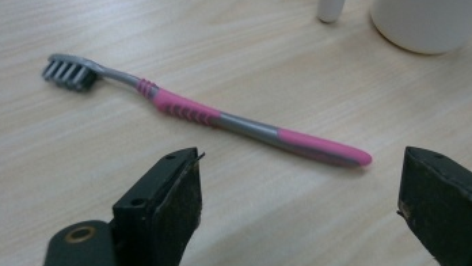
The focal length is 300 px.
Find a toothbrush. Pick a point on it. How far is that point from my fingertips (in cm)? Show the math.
Where the fingertips would meet: at (303, 163), depth ≈ 11.4 cm
Toothbrush: at (71, 71), depth ≈ 15.7 cm
Ahead = object depth − fingertip depth = 15.7 − 11.4 = 4.3 cm
Right of the fingertips ≈ -12.1 cm
Down from the fingertips ≈ -4.7 cm
Total distance = √(ahead² + right² + down²) = √(4.3² + (-12.1)² + (-4.7)²) = 13.7 cm
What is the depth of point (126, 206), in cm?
6.3
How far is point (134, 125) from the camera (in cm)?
15.6
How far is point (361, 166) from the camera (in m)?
0.153
